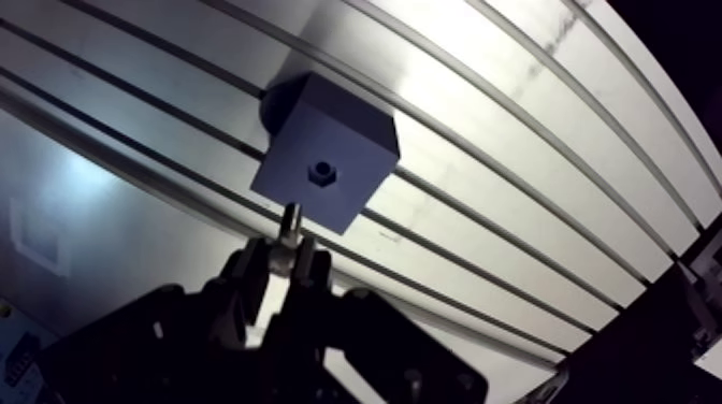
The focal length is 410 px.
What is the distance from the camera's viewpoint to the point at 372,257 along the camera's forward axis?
39.7cm

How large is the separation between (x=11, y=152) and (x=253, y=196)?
28.0cm

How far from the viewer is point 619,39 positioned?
266 millimetres

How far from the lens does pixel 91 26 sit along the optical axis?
0.877 feet

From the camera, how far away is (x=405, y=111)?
32.2 centimetres

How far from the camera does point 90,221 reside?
1.206ft

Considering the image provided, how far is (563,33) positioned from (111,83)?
37.7 cm

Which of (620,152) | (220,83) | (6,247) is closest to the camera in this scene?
(220,83)

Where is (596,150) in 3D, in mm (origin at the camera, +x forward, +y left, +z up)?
(325, -218, 57)

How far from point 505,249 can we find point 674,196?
21.4 centimetres

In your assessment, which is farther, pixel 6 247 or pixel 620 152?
pixel 6 247

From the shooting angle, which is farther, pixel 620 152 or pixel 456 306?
pixel 456 306

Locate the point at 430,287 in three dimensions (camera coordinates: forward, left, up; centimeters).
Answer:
(42.0, -7.6, -7.7)

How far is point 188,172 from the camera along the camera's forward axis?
35.4cm

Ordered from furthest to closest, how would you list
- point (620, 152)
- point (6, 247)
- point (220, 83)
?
point (6, 247), point (620, 152), point (220, 83)

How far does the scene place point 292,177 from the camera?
26.8cm

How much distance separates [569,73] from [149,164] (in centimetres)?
37.4

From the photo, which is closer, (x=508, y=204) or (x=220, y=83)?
(x=220, y=83)

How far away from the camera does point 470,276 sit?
16.17 inches

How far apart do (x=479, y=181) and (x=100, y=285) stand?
1.433 feet

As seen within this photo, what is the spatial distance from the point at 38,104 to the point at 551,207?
517mm

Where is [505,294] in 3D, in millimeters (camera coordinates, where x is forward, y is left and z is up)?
(426, -163, -90)

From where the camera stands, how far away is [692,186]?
1.110 ft
